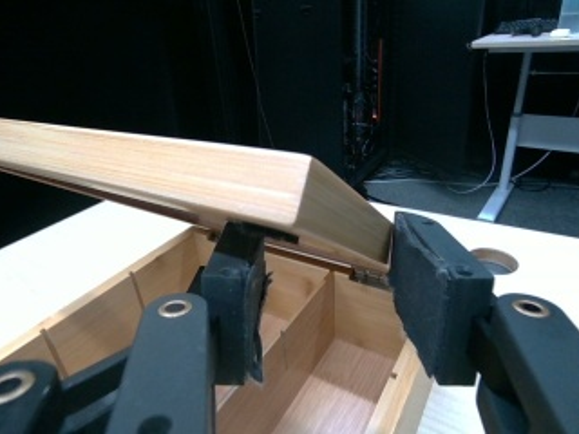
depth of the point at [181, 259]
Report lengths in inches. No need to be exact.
Measured from the camera, the point at [181, 259] is 13 in away.
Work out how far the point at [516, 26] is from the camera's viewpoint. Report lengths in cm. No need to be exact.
The point at [516, 26] has a depth from the camera of 144 cm.
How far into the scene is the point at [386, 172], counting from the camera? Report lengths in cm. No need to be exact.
The camera sees the point at [386, 172] at a depth of 217 cm.
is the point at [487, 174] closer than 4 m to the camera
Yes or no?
Yes
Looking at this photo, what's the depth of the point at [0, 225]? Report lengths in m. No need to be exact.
From the viewpoint of this photo, the point at [0, 225] is 1.09 m away.
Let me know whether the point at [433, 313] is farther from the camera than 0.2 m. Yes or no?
No
